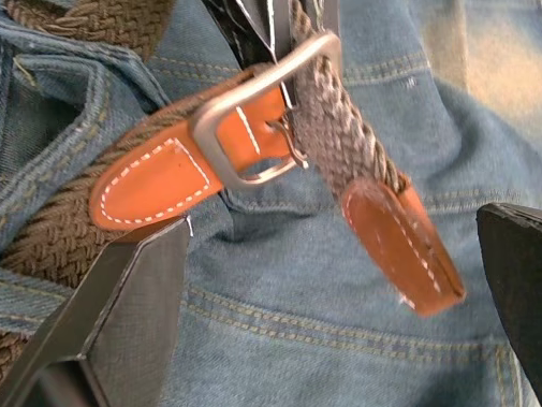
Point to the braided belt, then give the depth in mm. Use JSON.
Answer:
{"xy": [49, 244], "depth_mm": 104}

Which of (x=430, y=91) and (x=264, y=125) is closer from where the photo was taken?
(x=264, y=125)

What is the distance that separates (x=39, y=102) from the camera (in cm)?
14.1

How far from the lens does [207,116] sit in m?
0.103

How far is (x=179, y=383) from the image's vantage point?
137mm

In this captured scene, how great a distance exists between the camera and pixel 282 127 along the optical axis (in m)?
0.120

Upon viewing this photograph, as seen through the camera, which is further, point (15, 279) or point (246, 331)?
point (246, 331)

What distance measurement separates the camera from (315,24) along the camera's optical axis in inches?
4.57

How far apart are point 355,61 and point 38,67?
0.157 metres

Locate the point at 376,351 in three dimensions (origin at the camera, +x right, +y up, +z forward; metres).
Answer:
(0.044, -0.062, 0.174)

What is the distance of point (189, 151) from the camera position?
0.357ft

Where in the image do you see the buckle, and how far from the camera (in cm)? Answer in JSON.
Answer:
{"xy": [260, 111], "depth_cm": 11.3}

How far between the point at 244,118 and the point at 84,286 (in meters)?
0.060

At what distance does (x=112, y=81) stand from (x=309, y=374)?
122 mm

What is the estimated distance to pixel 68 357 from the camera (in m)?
0.057

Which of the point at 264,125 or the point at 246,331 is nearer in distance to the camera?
the point at 264,125

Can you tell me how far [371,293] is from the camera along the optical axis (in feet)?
0.591

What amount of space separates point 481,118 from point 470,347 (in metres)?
0.135

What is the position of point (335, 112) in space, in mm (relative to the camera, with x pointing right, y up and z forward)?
(16, 23, 105)
